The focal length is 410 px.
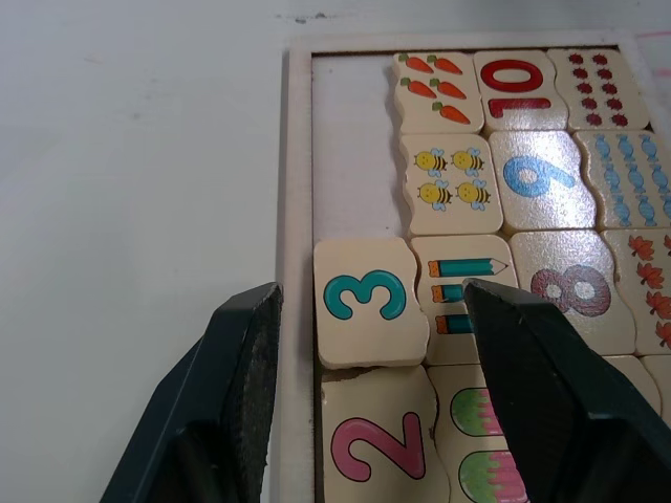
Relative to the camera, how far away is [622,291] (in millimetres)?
110

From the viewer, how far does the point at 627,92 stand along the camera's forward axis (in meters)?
0.139

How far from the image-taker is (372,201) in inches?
4.90

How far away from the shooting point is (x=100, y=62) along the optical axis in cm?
15.2

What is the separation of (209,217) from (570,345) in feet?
0.329

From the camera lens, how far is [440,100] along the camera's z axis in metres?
0.137

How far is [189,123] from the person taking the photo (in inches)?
5.52

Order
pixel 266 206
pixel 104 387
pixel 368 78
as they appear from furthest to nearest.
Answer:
pixel 368 78
pixel 266 206
pixel 104 387

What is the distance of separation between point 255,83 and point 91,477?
12.9 cm

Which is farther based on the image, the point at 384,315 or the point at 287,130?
the point at 287,130

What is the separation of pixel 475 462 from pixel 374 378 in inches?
1.16

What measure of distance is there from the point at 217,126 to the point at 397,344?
0.094 m

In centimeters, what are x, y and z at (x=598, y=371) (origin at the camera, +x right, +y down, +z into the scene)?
(3.9, 1.7, 6.0)

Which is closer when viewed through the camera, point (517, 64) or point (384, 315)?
point (384, 315)

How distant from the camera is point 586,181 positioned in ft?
0.411

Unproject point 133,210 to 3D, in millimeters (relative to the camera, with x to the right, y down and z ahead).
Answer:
(-63, -13, 126)

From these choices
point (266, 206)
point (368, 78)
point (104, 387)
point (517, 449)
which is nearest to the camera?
point (517, 449)

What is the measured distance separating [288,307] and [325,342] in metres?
0.015

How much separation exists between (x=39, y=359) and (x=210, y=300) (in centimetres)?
4.7

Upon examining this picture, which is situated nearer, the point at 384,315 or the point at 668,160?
the point at 384,315

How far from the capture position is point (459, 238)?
0.383 ft

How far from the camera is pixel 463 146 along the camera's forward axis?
12.9 centimetres

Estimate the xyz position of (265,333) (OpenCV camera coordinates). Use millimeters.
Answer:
(-14, 16, 81)
